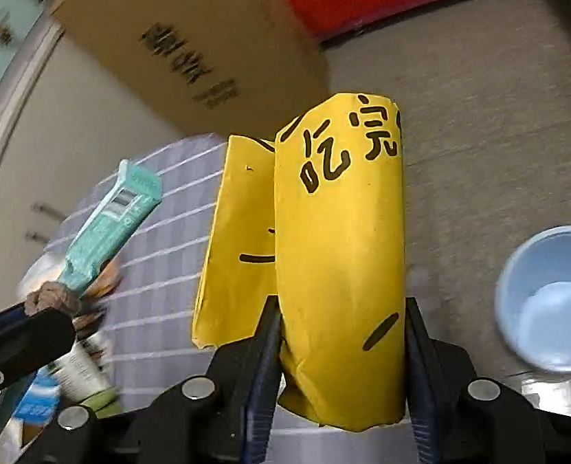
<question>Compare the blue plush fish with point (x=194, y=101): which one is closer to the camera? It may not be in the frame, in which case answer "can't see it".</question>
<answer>can't see it</answer>
<question>From the camera's point of view, is point (x=403, y=45) or point (x=84, y=449) farther away?</question>
<answer>point (x=403, y=45)</answer>
<question>Where in the image can you see a teal wrapper? It may not be in the frame, in which case answer "can't see it".</question>
<answer>(x=110, y=227)</answer>
<question>In this image, is point (x=288, y=71) over 70 cm away from the camera?</question>
<answer>yes</answer>
